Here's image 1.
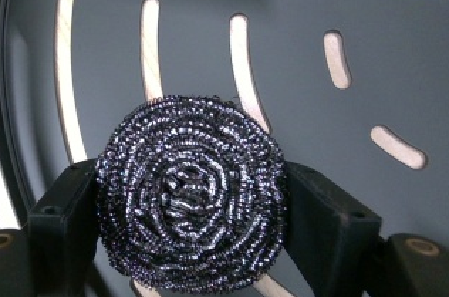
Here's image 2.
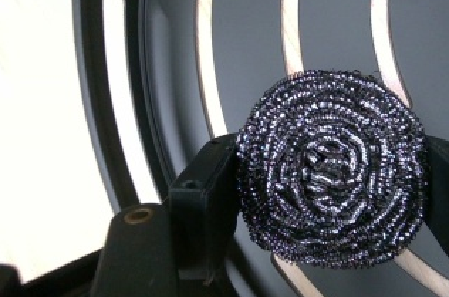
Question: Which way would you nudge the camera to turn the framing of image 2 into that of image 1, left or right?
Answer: Right.

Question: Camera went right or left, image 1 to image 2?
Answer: Left.

